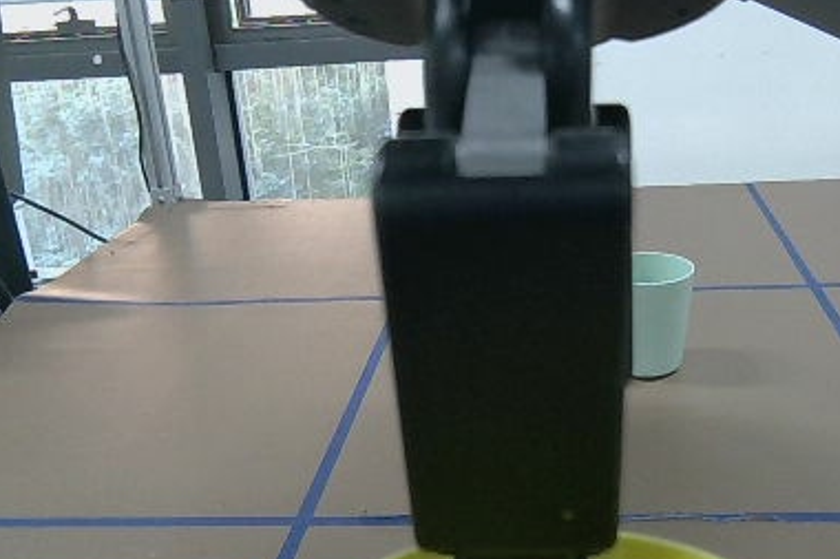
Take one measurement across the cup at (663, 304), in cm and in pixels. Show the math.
Actual size ≈ 10.1 cm
Endpoints: (663, 252), (663, 376)
Apparent size = 376 - 252 = 124 px
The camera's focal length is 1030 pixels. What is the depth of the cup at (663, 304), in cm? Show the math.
Distance from the camera = focal length × actual size / apparent size = 1030 × 10.1 / 124 = 83.9 cm
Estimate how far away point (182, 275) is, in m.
1.114
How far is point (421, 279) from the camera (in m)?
0.107
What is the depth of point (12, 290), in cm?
115.3
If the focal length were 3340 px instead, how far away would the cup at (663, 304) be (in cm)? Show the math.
Distance from the camera = focal length × actual size / apparent size = 3340 × 10.1 / 124 = 272.0 cm
